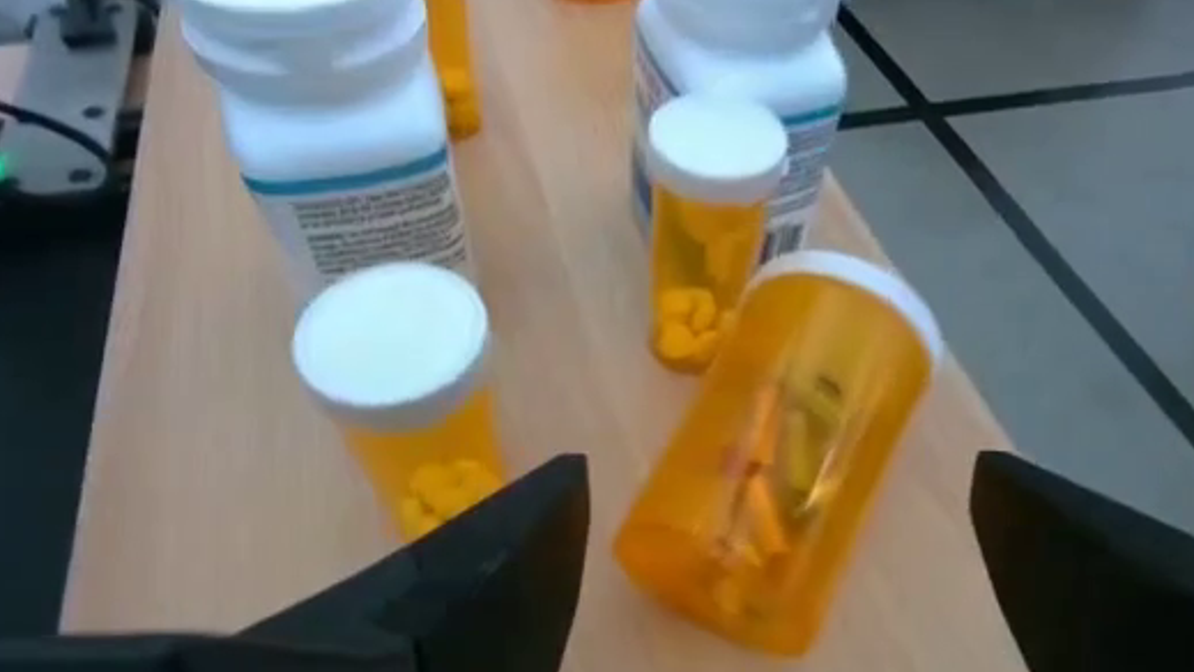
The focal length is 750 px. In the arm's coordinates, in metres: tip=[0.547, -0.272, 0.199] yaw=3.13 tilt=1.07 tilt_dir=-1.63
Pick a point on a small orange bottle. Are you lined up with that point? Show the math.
Small orange bottle: pixel (737, 535)
Spot straight below the gripper: (764, 526)
Offset right in the image ≈ -0.004 m
Offset up in the image ≈ 0.000 m
Image right, in the arm's axes = (cos(yaw), sin(yaw)) = (cos(3.13), sin(3.13)) = (-1.000, 0.012)
Image up, in the arm's axes = (-sin(yaw), cos(yaw)) = (-0.012, -1.000)
Move = offset right · image right + offset up · image up = -0.004 · (-1.000, 0.012) + 0.000 · (-0.012, -1.000) = (0.004, 0.000) m
New position = tip + move = (0.547, -0.272) + (0.004, 0.000) = (0.551, -0.272) m
Length of the move = √(0.004² + 0.000²) = 0.004 m
Lined up (within 0.02 m)? 0.004 < 0.02, so yes
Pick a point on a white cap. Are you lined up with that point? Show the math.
White cap: pixel (389, 346)
Spot straight below the gripper: (764, 526)
Offset right in the image ≈ -0.056 m
Offset up in the image ≈ 0.010 m
Image right, in the arm's axes = (cos(yaw), sin(yaw)) = (cos(3.13), sin(3.13)) = (-1.000, 0.012)
Image up, in the arm's axes = (-sin(yaw), cos(yaw)) = (-0.012, -1.000)
Move = offset right · image right + offset up · image up = -0.056 · (-1.000, 0.012) + 0.010 · (-0.012, -1.000) = (0.056, -0.011) m
New position = tip + move = (0.547, -0.272) + (0.056, -0.011) = (0.603, -0.283) m
Length of the move = √(0.056² + (-0.011)²) = 0.057 m
Lined up (within 0.02 m)? 0.057 ≥ 0.02, so no
